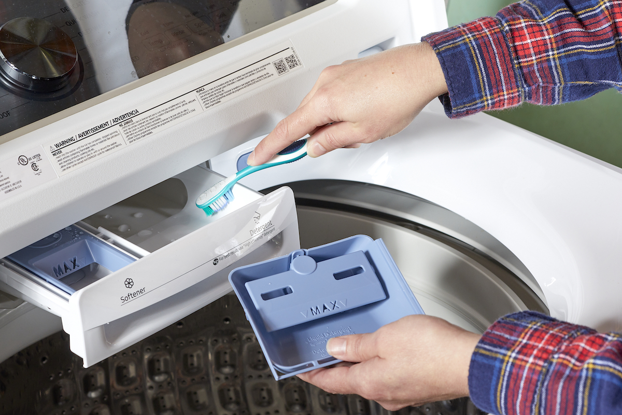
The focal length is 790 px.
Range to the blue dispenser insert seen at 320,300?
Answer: 600 mm
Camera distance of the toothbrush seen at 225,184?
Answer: 643 mm
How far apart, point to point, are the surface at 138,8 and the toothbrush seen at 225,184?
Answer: 154 mm
